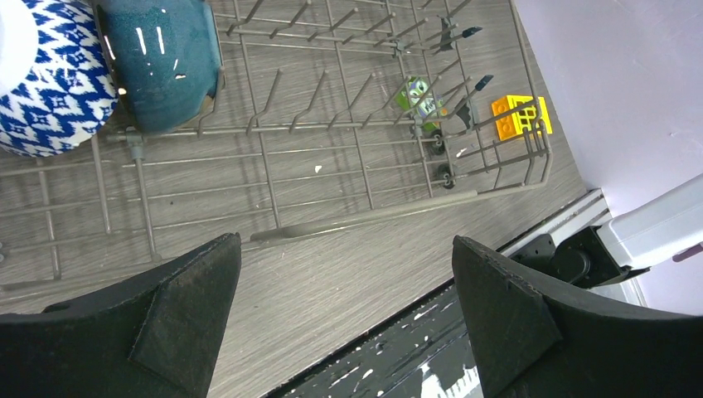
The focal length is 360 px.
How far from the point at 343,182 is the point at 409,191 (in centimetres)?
9.7

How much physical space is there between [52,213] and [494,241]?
514 mm

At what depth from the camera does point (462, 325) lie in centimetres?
46.7

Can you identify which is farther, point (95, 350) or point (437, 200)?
point (437, 200)

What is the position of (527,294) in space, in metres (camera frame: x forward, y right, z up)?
(0.087, 0.043, -0.023)

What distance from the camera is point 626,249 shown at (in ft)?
1.27

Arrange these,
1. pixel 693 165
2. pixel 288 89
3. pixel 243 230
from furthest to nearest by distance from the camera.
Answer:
1. pixel 693 165
2. pixel 288 89
3. pixel 243 230

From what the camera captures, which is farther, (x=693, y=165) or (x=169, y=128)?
(x=693, y=165)

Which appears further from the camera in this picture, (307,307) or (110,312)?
(307,307)

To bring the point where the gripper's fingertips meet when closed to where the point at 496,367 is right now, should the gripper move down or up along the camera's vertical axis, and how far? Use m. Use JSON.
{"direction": "down", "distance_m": 0.031}

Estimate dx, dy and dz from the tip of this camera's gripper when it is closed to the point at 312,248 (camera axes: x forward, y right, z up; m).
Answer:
(0.241, -0.039, -0.033)

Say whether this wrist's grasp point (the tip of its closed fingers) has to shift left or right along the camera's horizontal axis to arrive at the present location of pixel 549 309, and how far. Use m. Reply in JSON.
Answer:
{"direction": "right", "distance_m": 0.046}

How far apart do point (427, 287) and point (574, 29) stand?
1.764 feet

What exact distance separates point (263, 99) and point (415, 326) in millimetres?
319

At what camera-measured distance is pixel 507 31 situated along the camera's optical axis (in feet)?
2.11

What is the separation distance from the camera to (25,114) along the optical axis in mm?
212

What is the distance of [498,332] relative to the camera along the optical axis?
103 mm

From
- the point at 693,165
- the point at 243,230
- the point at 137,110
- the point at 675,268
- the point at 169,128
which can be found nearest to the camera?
the point at 137,110

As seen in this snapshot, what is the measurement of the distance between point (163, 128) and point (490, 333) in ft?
0.83

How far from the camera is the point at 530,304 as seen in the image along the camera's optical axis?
8.5 cm

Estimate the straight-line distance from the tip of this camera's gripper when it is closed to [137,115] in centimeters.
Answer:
18.4

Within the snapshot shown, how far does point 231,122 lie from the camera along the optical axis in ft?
1.22

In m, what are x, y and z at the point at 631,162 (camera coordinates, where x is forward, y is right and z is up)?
(0.632, 0.500, 0.068)

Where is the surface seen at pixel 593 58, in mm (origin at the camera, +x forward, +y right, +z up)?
(621, 424, 250)

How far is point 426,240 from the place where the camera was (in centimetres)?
46.7

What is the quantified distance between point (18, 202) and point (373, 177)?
13.20 inches

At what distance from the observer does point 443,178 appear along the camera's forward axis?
487 mm
